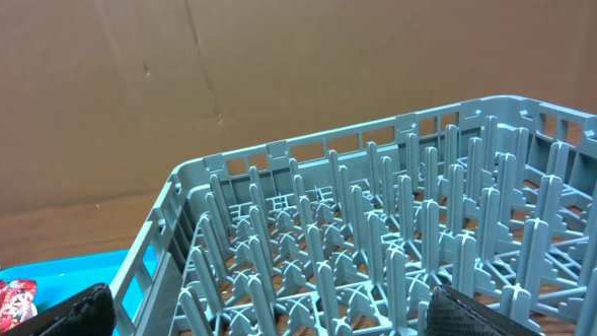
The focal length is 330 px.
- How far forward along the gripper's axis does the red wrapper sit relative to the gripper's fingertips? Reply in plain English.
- 20.1 cm from the fingertips.
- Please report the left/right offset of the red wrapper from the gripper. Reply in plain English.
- Looks like 30.1 cm left.
